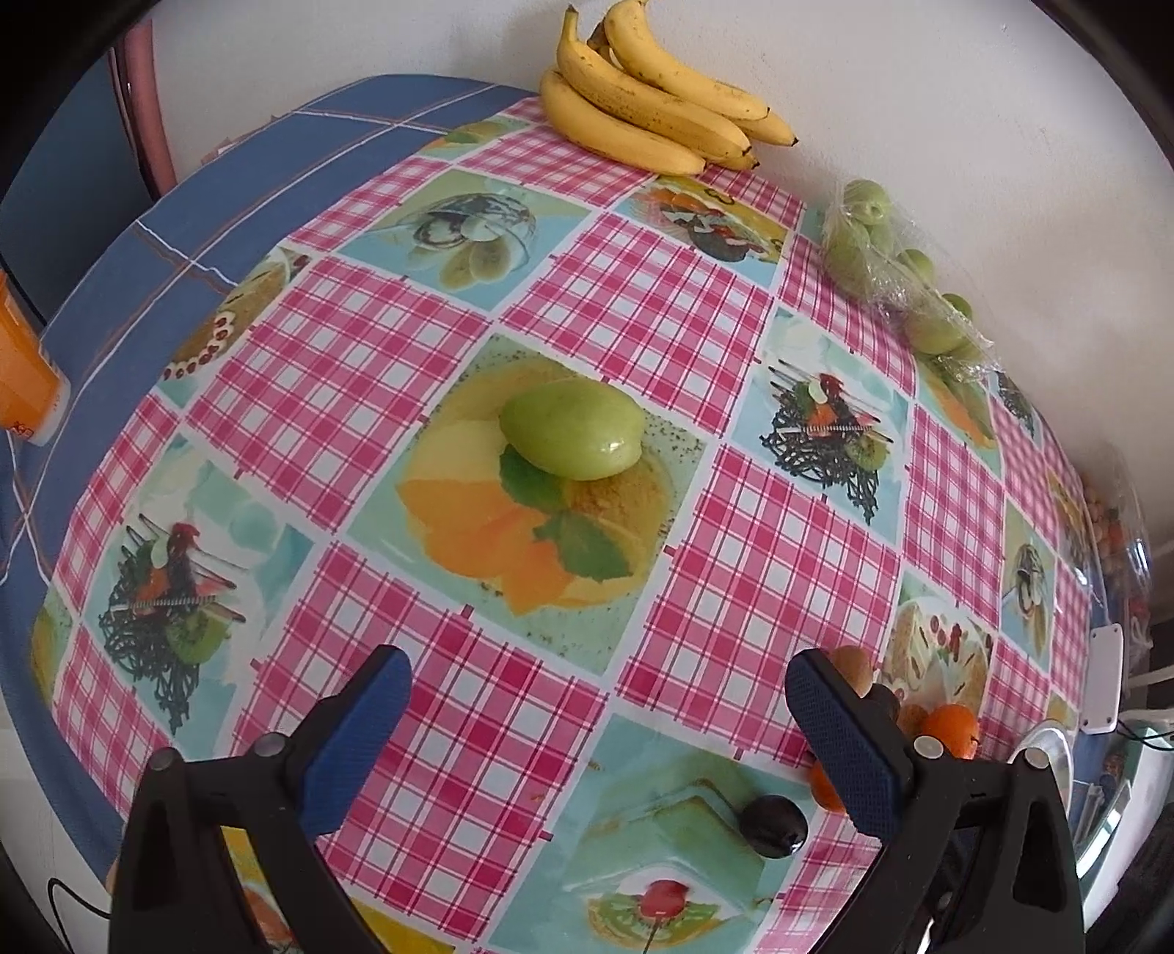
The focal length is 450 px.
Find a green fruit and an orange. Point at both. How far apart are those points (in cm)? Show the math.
Green fruit: pixel (577, 428), depth ~ 15.3 cm
Orange: pixel (952, 723), depth ~ 15.3 cm
Gap across the image ~ 22.6 cm
Depth gap = 15.3 - 15.3 = 0.0 cm
Distance = sqrt(gap across the image**2 + depth gap**2) = sqrt(22.6**2 + 0.0**2) = 22.6 cm
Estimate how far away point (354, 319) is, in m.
0.185
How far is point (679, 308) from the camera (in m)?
0.224
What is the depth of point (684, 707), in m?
0.160
